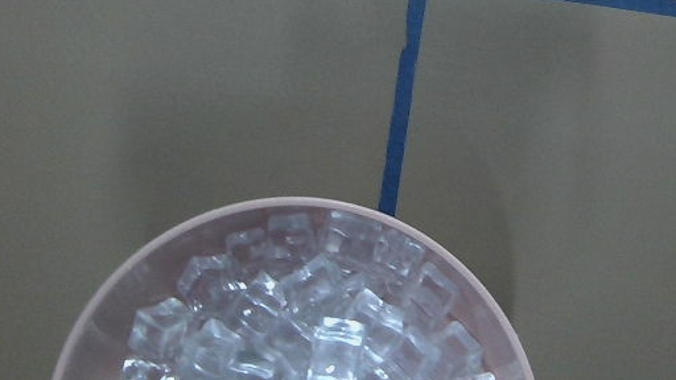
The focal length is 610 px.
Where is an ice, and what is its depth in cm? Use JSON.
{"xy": [159, 330], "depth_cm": 29.1}
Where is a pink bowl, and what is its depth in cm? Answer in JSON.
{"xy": [94, 352], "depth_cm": 26.4}
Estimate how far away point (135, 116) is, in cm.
34.5
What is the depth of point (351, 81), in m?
0.346
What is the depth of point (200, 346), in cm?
29.2
